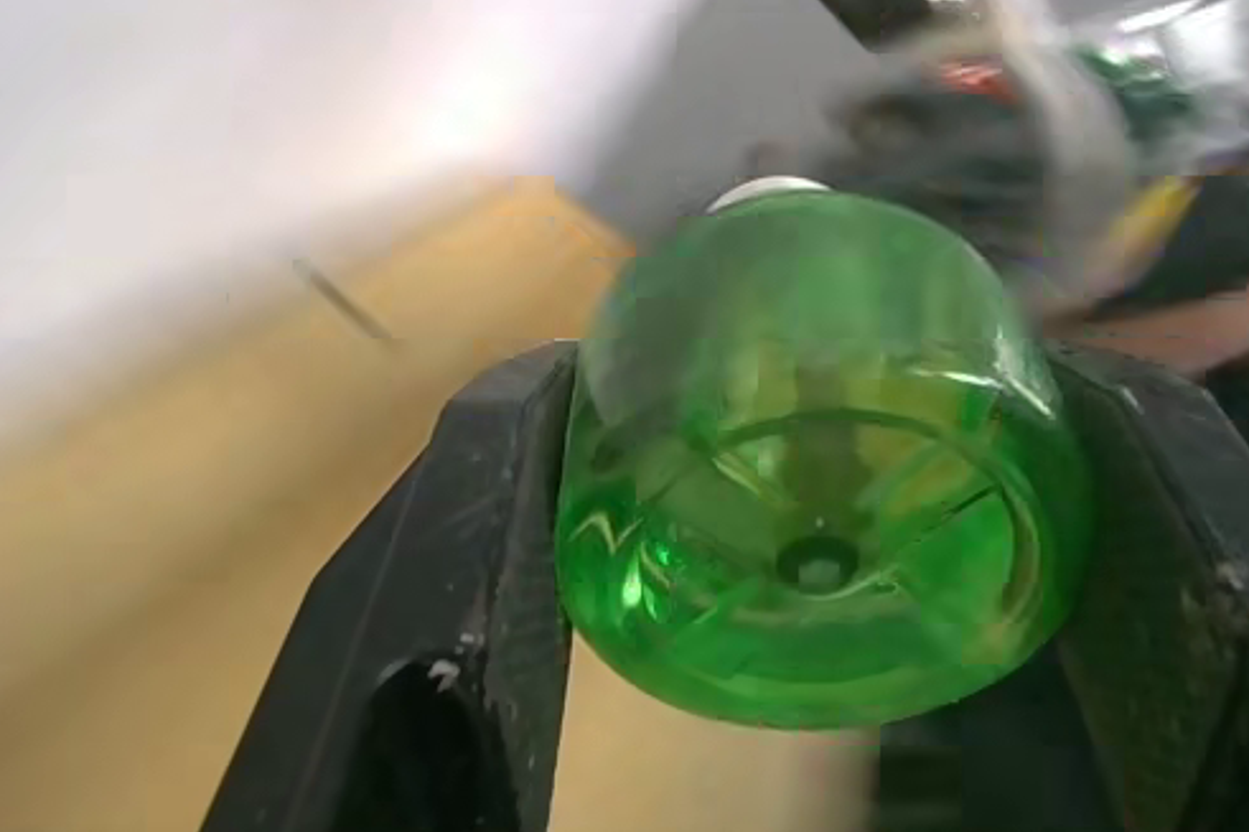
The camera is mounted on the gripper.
true width of the glossy green bottle @ (800, 464): 0.04 m.
